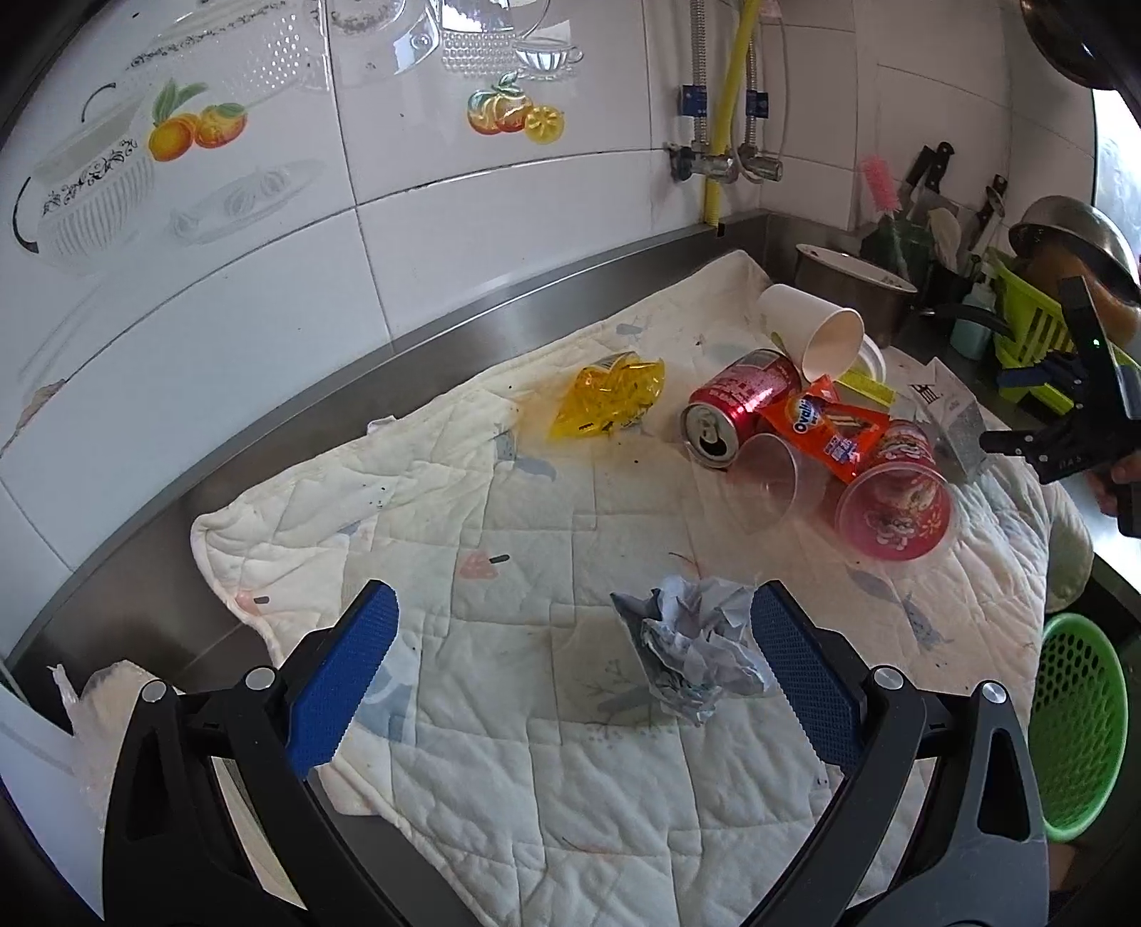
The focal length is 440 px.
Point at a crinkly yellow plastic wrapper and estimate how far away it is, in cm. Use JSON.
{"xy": [610, 396], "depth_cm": 34.9}
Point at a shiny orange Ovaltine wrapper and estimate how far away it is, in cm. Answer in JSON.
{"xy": [835, 428], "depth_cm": 27.5}
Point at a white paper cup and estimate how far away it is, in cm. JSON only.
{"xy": [821, 332], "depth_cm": 31.0}
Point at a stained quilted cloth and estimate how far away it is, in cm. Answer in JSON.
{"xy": [543, 785], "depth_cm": 18.0}
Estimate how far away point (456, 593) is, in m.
0.271
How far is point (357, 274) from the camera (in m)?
0.256
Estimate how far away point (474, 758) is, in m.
0.190
